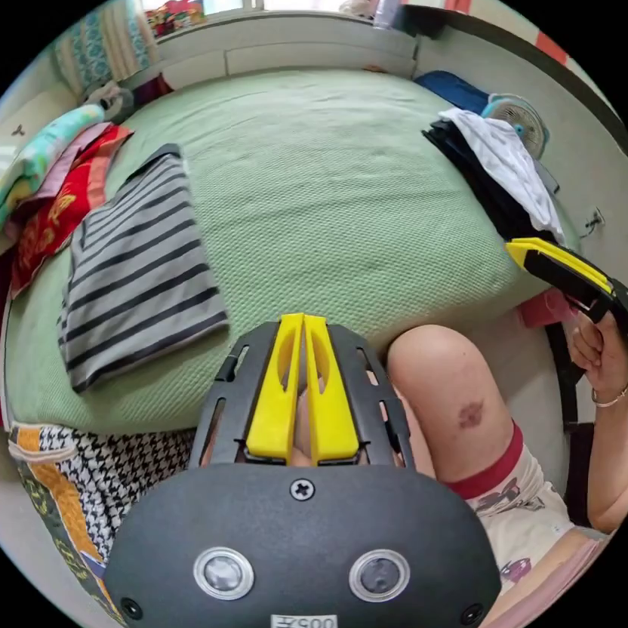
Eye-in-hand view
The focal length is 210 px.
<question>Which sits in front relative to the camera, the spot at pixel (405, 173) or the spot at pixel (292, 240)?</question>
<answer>In the depth comparison of the spot at pixel (405, 173) and the spot at pixel (292, 240), the closer one is the spot at pixel (292, 240).</answer>
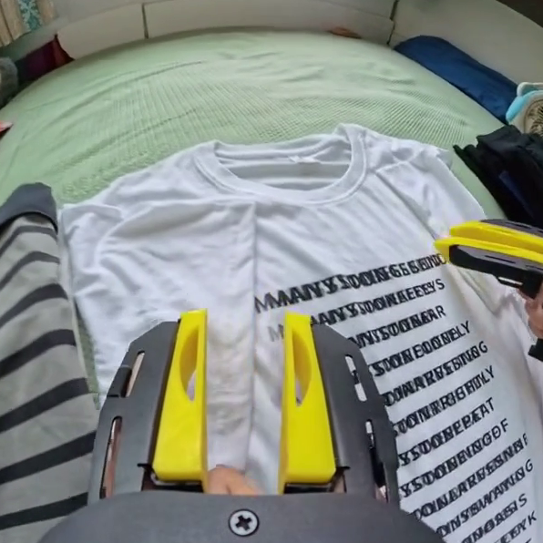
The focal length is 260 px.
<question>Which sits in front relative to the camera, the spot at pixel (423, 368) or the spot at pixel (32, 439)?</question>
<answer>In the depth comparison of the spot at pixel (423, 368) and the spot at pixel (32, 439), the closer one is the spot at pixel (32, 439).</answer>
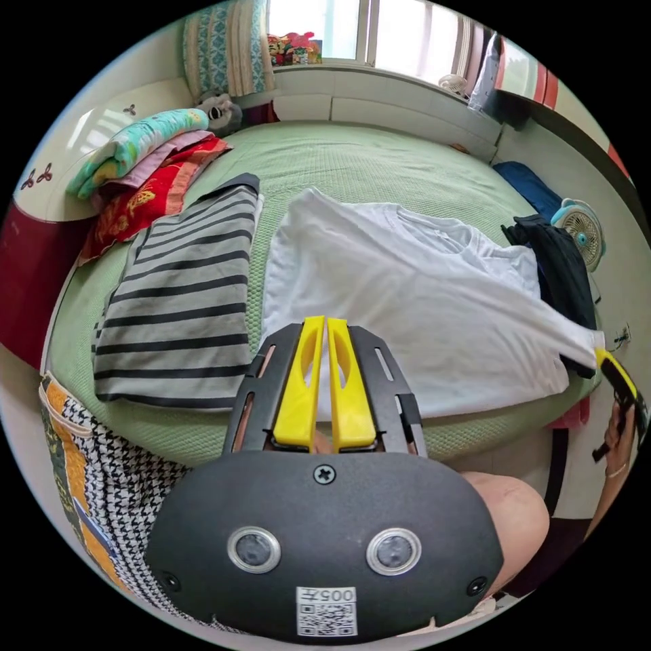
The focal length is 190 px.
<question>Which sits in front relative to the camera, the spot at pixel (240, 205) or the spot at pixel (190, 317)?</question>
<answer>In the depth comparison of the spot at pixel (240, 205) and the spot at pixel (190, 317), the closer one is the spot at pixel (190, 317).</answer>
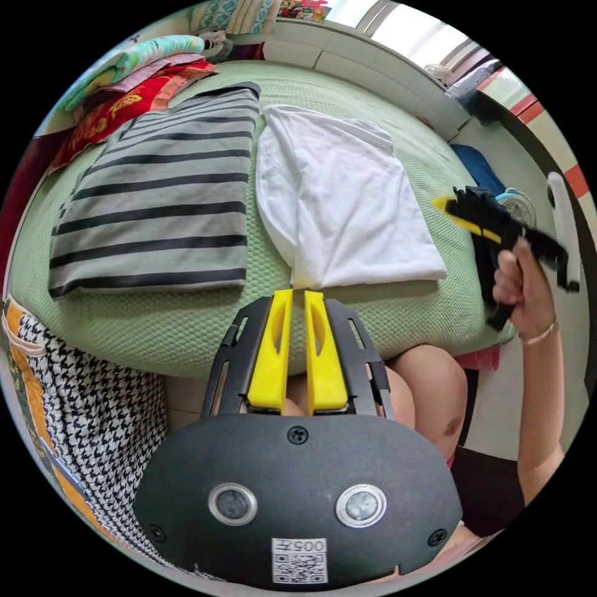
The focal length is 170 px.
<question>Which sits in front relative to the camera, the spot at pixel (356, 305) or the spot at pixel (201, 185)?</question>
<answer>In the depth comparison of the spot at pixel (356, 305) and the spot at pixel (201, 185), the closer one is the spot at pixel (201, 185).</answer>
